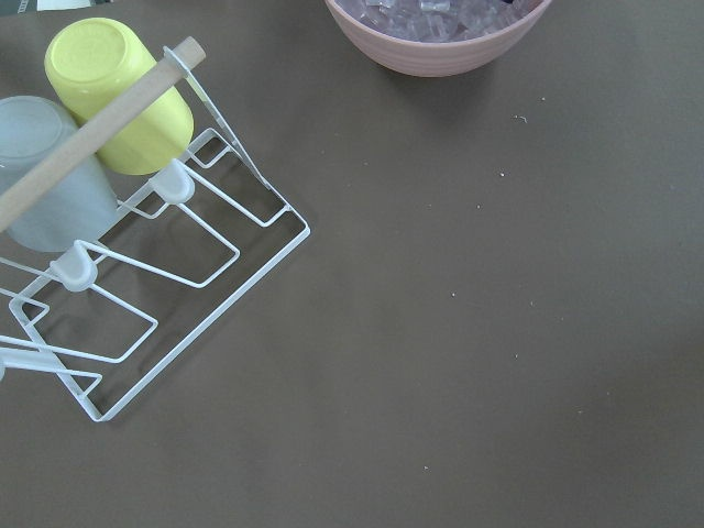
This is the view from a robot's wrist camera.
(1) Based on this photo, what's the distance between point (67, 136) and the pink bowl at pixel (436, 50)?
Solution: 24.6 cm
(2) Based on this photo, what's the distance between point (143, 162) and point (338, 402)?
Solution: 22.6 cm
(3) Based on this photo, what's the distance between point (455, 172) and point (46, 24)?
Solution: 42.7 cm
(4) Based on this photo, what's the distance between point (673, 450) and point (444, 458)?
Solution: 16.4 cm
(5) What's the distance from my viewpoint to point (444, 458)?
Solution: 38.0 cm, roughly.
